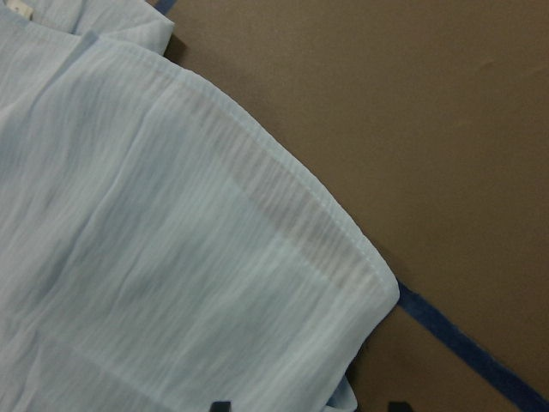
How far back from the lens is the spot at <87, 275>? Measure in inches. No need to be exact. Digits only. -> 8
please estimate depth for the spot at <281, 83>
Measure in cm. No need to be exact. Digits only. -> 20
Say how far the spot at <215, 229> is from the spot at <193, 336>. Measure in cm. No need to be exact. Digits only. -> 5
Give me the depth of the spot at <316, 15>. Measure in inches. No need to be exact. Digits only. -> 8
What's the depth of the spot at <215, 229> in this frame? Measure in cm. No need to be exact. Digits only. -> 19
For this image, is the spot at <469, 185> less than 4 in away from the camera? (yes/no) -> No
